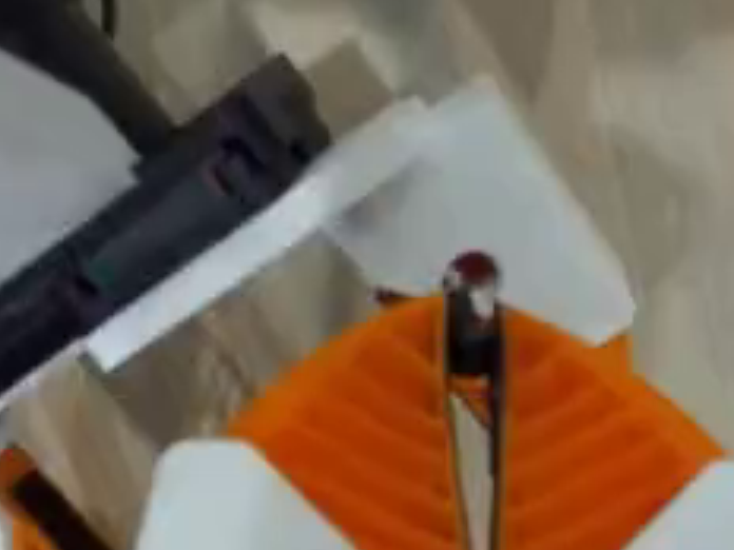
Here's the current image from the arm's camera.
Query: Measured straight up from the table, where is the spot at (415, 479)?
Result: 29.7 centimeters
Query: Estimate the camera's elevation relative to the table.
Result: 39.7 centimeters
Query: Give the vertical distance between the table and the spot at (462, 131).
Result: 18.2 centimeters
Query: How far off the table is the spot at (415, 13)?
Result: 0.0 centimeters
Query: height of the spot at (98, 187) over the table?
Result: 19.3 centimeters
